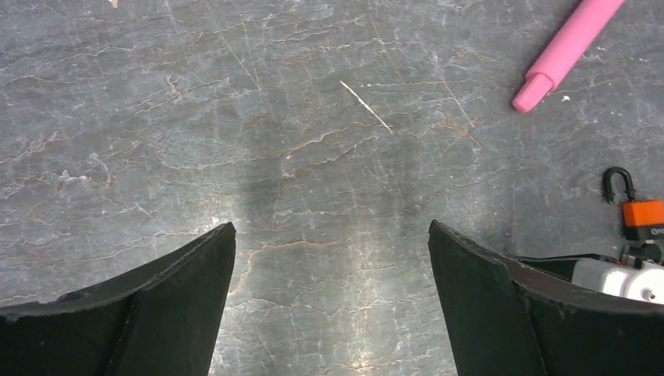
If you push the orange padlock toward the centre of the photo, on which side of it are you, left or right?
Right
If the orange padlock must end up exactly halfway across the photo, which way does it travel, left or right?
Left
